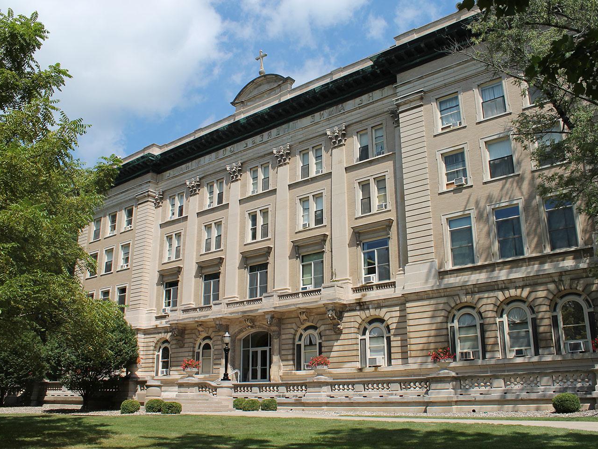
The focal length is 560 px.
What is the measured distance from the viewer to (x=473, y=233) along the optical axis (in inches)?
1170

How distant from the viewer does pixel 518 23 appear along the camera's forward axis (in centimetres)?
2303

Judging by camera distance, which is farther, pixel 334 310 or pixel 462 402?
pixel 334 310

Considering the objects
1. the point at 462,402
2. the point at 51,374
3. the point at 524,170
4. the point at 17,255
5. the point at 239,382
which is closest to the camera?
the point at 17,255

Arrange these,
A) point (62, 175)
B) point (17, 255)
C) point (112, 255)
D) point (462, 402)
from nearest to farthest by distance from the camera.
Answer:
point (17, 255) → point (62, 175) → point (462, 402) → point (112, 255)

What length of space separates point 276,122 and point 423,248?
16.5 meters

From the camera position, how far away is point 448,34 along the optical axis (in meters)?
32.2

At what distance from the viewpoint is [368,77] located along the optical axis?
1448 inches

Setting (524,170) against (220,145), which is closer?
(524,170)

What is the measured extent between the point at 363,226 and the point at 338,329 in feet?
21.2

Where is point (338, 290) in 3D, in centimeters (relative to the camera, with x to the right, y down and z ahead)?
(237, 396, 3371)

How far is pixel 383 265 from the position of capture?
33.8m

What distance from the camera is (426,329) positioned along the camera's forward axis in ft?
97.5

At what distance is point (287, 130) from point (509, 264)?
1960cm

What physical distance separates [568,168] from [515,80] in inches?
200

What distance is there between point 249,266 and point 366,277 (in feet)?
33.5

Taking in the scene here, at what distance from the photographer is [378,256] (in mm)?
34254

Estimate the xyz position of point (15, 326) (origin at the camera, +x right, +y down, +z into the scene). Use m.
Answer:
(-8.36, 3.01, 16.76)

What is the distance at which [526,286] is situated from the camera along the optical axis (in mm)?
27267

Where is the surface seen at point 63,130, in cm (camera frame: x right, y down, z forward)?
(-770, -308, 1861)

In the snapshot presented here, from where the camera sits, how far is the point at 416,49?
33.8 metres

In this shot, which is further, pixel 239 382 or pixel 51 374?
pixel 51 374

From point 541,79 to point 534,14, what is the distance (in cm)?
302
